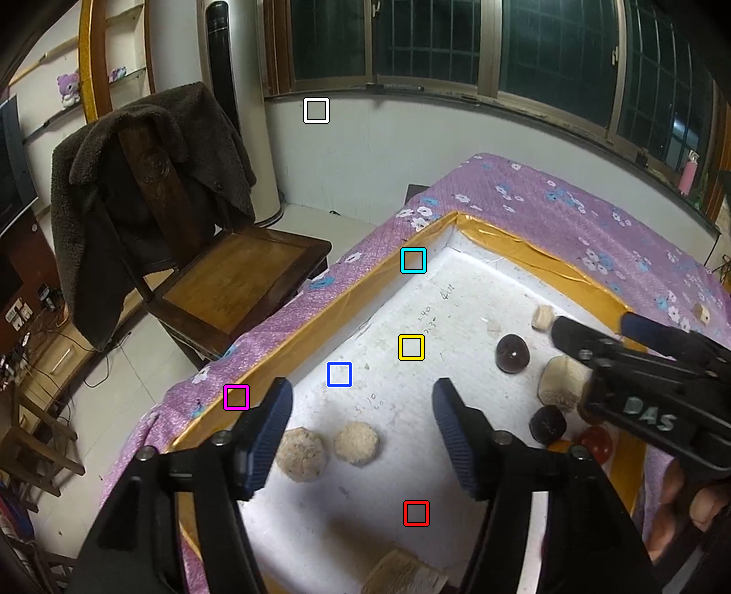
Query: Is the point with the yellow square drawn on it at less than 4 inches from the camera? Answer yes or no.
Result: no
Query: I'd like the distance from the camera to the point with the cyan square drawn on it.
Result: 8.4 inches
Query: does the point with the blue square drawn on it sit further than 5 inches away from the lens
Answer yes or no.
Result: yes
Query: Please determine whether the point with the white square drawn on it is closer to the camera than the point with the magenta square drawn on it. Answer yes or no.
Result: no
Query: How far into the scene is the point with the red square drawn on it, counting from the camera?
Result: 4.5 inches
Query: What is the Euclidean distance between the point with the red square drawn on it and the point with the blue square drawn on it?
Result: 3.7 inches
